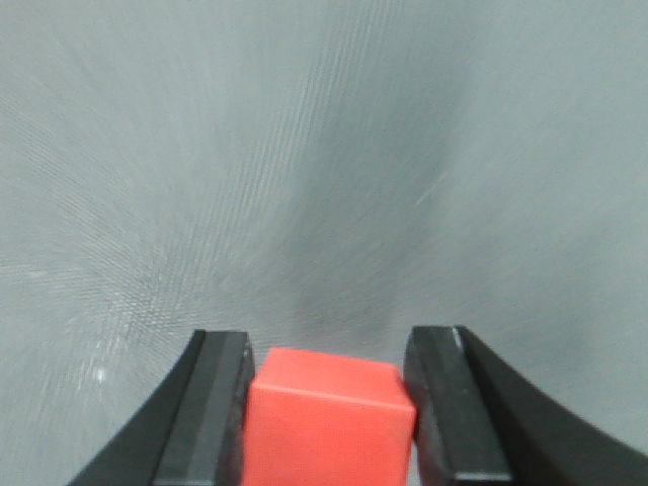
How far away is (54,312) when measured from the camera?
0.185 metres

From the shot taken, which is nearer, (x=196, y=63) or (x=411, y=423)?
(x=411, y=423)

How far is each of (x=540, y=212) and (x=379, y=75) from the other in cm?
7.9

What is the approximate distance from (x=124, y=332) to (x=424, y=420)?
0.431 feet

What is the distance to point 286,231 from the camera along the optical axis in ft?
0.613

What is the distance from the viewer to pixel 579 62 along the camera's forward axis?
188mm

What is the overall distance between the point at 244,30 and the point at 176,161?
0.183 ft

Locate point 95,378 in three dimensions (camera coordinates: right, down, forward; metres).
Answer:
(-0.082, 0.054, 0.180)

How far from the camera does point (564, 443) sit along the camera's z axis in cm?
6.8

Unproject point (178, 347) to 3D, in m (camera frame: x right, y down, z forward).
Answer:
(-0.053, 0.044, 0.181)

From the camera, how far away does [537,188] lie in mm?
187

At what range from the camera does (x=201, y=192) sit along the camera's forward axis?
19.0cm

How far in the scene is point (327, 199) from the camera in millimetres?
189

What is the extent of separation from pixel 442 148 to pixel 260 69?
0.076 m

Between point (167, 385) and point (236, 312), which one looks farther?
point (236, 312)

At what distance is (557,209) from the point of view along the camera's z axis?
187mm

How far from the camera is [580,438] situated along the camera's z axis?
0.070 meters

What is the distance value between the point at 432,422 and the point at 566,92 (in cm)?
15.1

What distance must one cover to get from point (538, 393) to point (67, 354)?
0.163 metres

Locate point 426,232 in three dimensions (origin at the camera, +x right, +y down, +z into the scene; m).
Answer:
(0.038, 0.002, 0.186)

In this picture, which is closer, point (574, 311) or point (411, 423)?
point (411, 423)
